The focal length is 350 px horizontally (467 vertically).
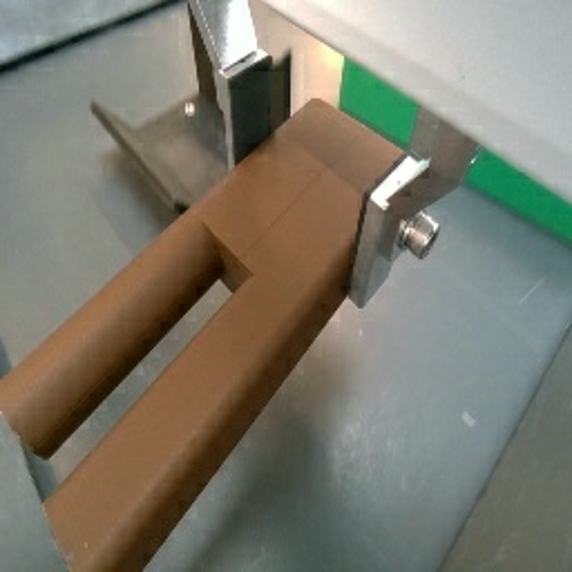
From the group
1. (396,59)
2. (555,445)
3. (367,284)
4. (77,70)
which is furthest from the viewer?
(77,70)

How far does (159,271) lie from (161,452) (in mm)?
52

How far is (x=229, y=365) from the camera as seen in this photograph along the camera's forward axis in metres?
0.112

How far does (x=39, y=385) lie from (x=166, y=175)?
0.169 metres

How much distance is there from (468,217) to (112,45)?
1.311ft

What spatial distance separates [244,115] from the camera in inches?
5.98

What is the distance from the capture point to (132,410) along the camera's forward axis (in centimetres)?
10.5

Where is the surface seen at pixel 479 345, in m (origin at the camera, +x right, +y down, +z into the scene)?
(0.125, 0.027, 0.218)

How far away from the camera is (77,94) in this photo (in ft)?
1.149

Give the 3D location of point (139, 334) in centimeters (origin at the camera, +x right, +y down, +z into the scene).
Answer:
(-5.1, 1.2, 12.7)

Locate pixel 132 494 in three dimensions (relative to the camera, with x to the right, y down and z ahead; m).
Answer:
(-0.040, 0.042, 0.095)

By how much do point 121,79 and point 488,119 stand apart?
15.45 inches

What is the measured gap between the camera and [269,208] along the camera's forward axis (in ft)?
0.465

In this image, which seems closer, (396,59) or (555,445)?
(396,59)

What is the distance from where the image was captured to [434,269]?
0.246 metres

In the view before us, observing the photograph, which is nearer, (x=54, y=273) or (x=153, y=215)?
(x=54, y=273)

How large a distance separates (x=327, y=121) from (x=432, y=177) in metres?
0.073

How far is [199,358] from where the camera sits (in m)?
0.114

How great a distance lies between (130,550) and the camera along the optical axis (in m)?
0.093

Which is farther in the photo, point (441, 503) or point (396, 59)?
point (441, 503)

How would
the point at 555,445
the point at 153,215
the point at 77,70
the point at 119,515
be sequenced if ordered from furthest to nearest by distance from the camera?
the point at 77,70, the point at 153,215, the point at 555,445, the point at 119,515

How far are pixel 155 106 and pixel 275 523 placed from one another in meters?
0.304

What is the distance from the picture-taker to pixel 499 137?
61 millimetres
